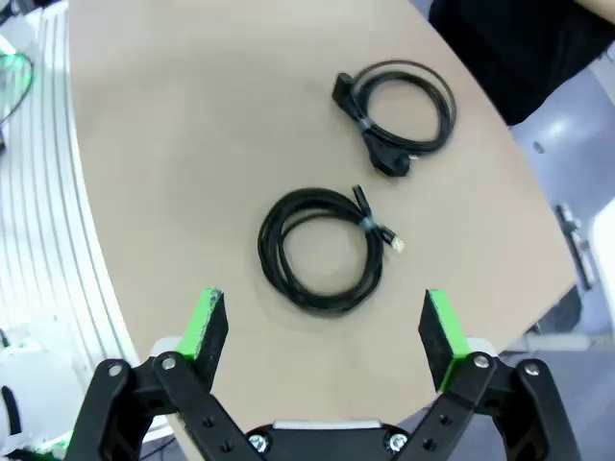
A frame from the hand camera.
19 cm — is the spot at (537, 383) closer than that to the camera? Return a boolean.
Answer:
True
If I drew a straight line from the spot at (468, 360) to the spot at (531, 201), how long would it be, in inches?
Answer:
18.3 in
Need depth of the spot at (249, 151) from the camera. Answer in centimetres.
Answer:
40.0 cm
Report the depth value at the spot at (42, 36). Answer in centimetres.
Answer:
56.5 cm
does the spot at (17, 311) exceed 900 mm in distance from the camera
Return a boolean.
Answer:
False
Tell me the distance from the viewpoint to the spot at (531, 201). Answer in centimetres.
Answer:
44.5 cm
